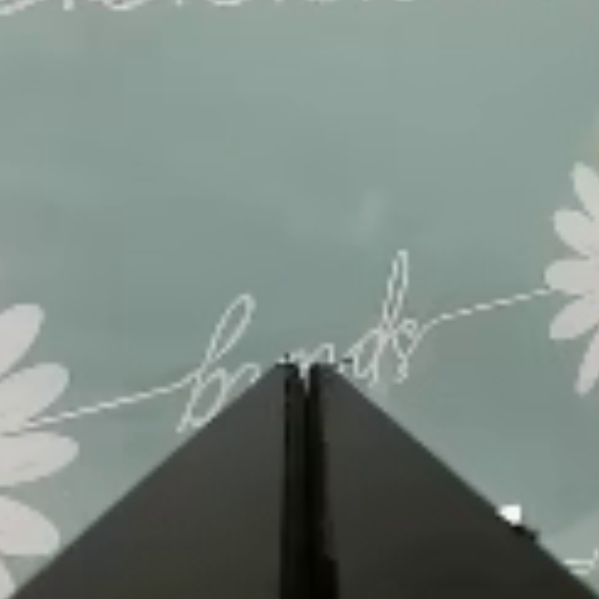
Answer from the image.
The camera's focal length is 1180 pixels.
[request] Of the point at (567, 2) and the point at (27, 203), which has the smaller depth? Answer in a sentence.
[reply] The point at (567, 2) and the point at (27, 203) differ in depth, and the closer of them is the point at (27, 203).
[request] Of the point at (292, 316) and the point at (557, 508), which has the smaller depth? Answer in a sentence.
[reply] The point at (292, 316) and the point at (557, 508) differ in depth, and the closer of them is the point at (292, 316).
[request] Of the point at (444, 61) and the point at (41, 61), which has the smaller depth? Answer in a sentence.
[reply] The point at (444, 61) and the point at (41, 61) differ in depth, and the closer of them is the point at (41, 61).
[request] distance from camera to the point at (493, 390)? Answer in a sentence.
[reply] The point at (493, 390) has a depth from the camera of 0.426 metres.
[request] What's the 3D distance the point at (292, 316) to the point at (27, 203)? Answer in a sentence.
[reply] In the real scene, the point at (292, 316) and the point at (27, 203) are separated by 0.095 metres, point to point.
